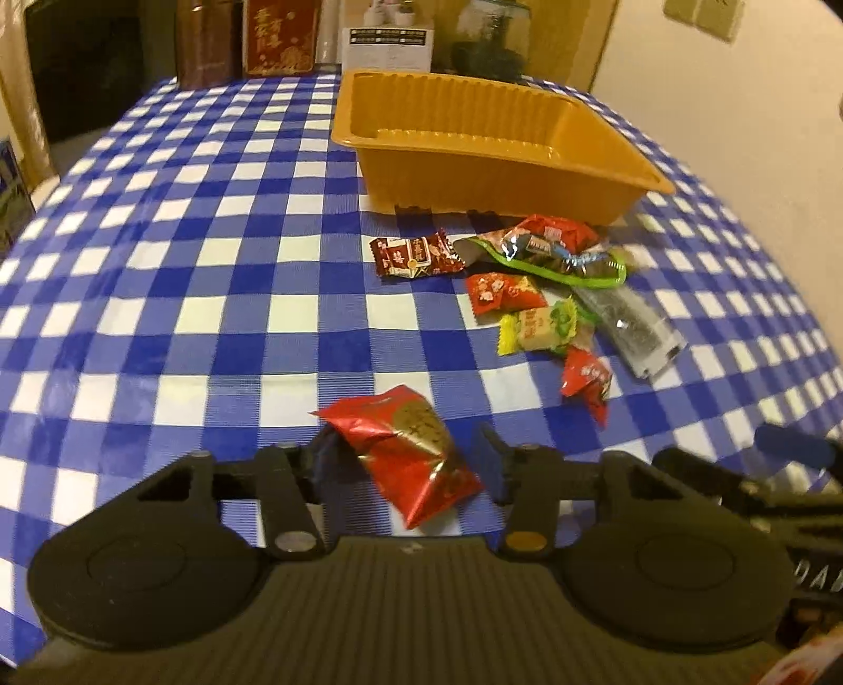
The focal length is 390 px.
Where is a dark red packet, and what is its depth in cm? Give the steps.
Position in the image: (408, 257)
Edge pixels: (414, 237), (420, 277)
Size in pixels = sqrt((420 - 414)^2 + (277 - 237)^2) = 40 px
Physical size ≈ 2.5 cm
Distance from the camera = focal length * physical size / size in pixels = 390 * 2.5 / 40 = 24.4 cm
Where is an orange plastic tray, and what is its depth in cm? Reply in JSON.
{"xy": [437, 160], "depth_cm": 23.9}
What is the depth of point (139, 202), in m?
0.259
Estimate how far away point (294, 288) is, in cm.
22.1
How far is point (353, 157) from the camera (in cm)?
33.3
